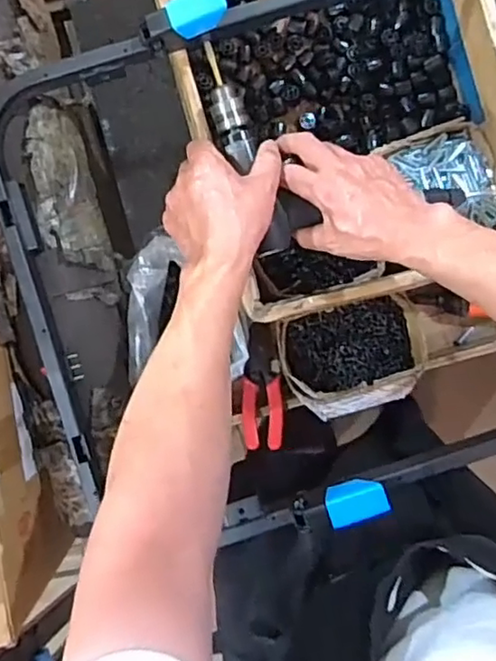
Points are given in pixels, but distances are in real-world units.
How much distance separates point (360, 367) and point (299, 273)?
150 mm

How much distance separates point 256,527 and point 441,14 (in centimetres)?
63.5

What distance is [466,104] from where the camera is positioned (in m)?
0.737

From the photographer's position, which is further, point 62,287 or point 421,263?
point 62,287

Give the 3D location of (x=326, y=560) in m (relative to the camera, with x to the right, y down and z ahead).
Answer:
(0.083, 0.242, 0.678)

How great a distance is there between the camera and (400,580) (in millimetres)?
395

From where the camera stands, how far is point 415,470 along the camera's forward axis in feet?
1.965

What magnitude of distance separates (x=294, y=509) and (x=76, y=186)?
0.390 metres

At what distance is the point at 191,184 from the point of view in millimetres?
544

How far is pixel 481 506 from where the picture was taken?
764 mm

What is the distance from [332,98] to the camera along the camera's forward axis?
779mm

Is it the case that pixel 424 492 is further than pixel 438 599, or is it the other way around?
pixel 424 492

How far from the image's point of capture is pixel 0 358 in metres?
0.623

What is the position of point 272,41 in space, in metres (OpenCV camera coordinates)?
(0.032, -0.376, 0.767)

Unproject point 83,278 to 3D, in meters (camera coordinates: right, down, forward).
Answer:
(-0.170, -0.054, 0.631)

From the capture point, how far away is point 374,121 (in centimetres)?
76.0

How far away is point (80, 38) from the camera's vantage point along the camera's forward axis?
0.805m

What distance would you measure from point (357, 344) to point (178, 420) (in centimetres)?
38.7

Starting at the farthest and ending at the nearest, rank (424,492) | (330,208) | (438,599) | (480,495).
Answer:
(480,495) > (424,492) > (330,208) > (438,599)

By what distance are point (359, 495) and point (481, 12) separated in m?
0.519

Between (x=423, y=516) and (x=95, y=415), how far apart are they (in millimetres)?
363

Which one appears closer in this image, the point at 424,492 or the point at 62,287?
the point at 62,287

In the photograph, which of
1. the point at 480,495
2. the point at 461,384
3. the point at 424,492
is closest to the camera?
the point at 424,492
